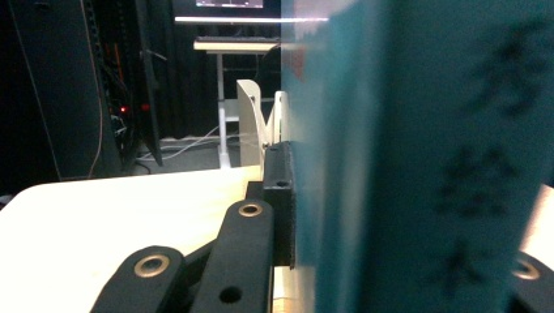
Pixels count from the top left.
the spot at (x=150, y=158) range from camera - 1.77 metres.
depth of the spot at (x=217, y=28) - 1.66 metres.
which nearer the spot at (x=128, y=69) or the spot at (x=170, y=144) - The spot at (x=128, y=69).
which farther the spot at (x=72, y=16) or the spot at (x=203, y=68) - The spot at (x=203, y=68).
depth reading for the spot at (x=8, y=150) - 1.13 metres.
